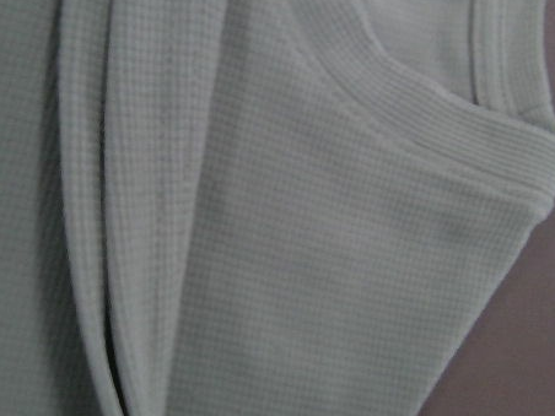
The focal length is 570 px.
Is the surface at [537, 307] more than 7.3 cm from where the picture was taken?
Yes
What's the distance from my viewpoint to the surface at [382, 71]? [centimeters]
I'd say 16.7 cm.
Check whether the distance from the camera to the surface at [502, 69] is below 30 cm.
Yes
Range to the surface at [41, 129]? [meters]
Close to 0.141 m.
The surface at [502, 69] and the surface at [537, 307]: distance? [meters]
0.076 m or so.
